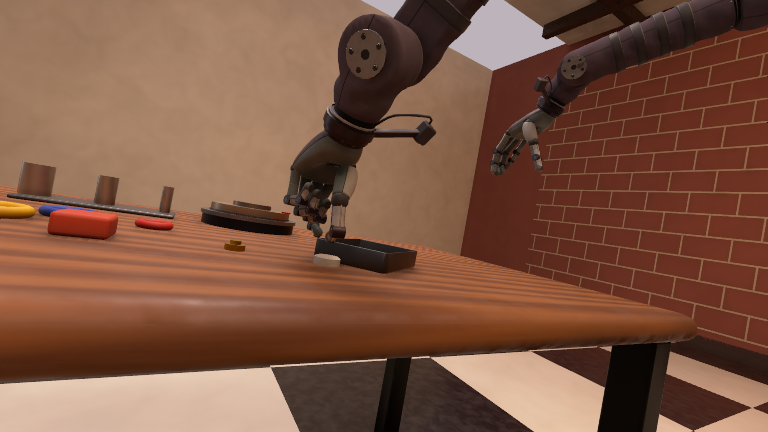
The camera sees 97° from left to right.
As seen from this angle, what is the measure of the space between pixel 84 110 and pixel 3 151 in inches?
35.30

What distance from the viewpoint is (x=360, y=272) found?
45.7cm

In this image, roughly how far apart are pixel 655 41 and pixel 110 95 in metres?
5.440

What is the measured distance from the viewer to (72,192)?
13.593ft

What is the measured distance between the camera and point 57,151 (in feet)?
13.280

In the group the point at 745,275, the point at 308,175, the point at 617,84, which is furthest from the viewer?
the point at 617,84

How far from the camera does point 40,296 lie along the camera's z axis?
0.633 ft

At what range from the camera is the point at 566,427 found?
1.615 meters

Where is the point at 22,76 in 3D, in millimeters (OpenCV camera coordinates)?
(-4066, -1569, 3854)

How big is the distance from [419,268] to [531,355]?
2.430m

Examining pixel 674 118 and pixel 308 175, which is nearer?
pixel 308 175

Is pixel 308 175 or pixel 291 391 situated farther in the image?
pixel 291 391

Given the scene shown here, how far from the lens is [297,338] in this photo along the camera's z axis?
251mm

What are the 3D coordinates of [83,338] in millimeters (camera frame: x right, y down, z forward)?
(-167, 68, 191)

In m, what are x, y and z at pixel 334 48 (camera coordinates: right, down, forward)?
(-0.810, -2.740, 5.605)

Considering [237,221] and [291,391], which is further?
[291,391]

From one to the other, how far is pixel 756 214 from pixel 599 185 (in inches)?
66.32

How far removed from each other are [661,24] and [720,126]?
15.993ft

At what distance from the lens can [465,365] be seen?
7.069 feet

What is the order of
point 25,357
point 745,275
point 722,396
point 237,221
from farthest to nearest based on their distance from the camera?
point 745,275
point 722,396
point 237,221
point 25,357

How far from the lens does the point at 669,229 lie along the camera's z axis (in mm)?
4265

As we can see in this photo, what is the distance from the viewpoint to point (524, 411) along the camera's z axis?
5.568ft

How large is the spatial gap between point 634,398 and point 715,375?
3495 mm
